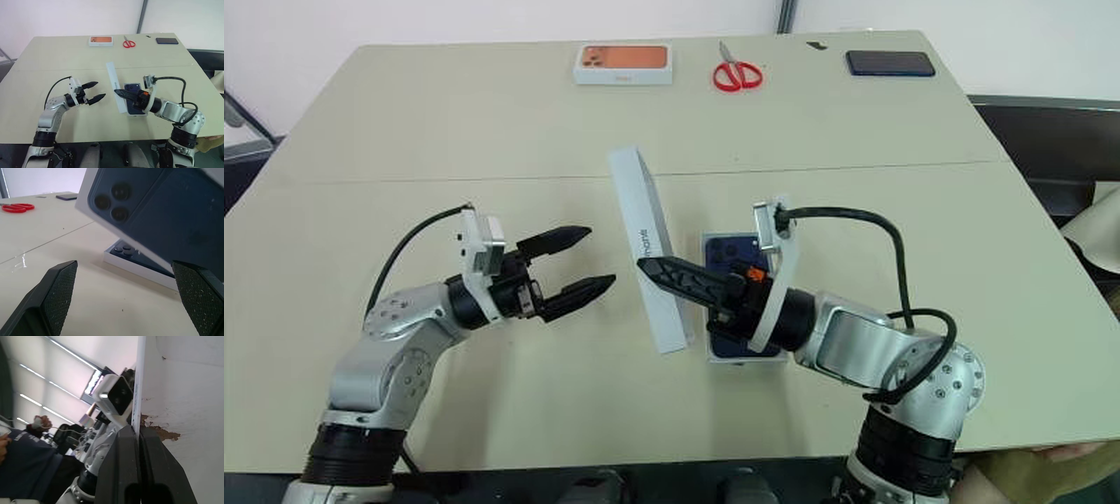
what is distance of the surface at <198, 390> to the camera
11.5 centimetres

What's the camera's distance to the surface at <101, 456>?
29.0 centimetres

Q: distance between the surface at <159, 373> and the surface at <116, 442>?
6.4 centimetres

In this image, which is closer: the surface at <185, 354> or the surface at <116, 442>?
the surface at <116, 442>

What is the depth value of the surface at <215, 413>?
11.6 centimetres

